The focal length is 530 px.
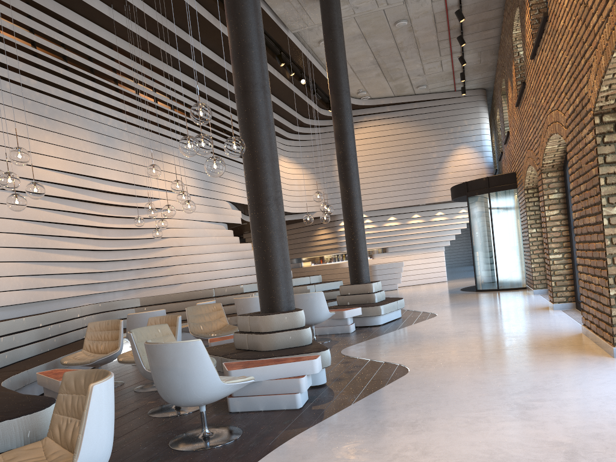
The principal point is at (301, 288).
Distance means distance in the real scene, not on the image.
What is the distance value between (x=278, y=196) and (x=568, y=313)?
202 inches

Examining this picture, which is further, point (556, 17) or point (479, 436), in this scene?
point (556, 17)

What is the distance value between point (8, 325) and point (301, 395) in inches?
160

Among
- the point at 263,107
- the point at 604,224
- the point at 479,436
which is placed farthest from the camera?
the point at 263,107

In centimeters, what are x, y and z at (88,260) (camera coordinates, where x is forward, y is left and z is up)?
(859, 345, 46)

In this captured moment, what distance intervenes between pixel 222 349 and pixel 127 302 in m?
4.75

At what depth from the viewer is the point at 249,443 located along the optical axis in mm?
3626

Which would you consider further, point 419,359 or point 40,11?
point 40,11

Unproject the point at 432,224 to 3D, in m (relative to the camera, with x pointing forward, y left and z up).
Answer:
(18.43, -4.53, 2.21)

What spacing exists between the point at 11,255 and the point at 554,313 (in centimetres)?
764

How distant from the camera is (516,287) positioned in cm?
1267

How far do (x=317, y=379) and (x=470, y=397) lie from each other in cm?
148

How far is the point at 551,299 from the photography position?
8.56 m

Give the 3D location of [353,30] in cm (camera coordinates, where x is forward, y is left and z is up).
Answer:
(1164, -113, 565)

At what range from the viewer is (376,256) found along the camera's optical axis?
61.3ft

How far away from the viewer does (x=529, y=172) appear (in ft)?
34.1

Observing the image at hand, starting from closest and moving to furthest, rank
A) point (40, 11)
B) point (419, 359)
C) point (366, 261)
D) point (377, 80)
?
point (419, 359)
point (40, 11)
point (366, 261)
point (377, 80)

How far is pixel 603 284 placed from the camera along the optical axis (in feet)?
16.4

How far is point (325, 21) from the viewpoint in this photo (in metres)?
9.52

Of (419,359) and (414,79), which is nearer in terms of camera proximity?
(419,359)

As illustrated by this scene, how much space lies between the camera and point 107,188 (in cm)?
854

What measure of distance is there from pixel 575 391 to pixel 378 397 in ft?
4.86

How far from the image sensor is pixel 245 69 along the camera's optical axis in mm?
5386
